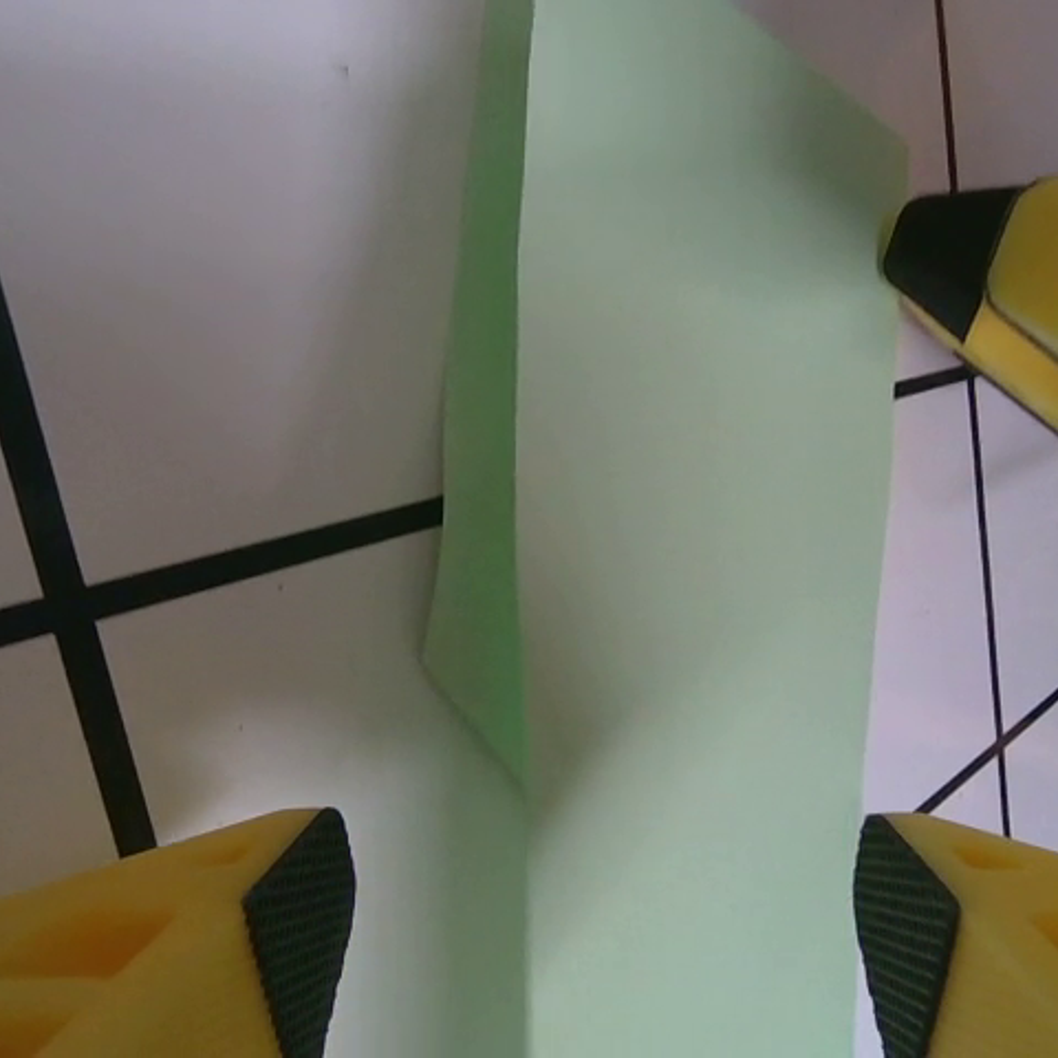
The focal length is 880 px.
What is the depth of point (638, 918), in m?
0.149
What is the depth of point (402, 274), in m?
0.116
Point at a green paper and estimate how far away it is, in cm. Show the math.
Position in the image: (474, 640)
Edge pixels: (475, 728), (479, 66)
Size in pixels = sqrt((479 - 475)^2 + (728 - 66)^2) = 662 px
Real size ≈ 9.4 cm
Depth = focal length * real size / size in pixels = 880 * 9.4 / 662 = 12.5 cm
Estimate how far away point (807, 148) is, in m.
0.170
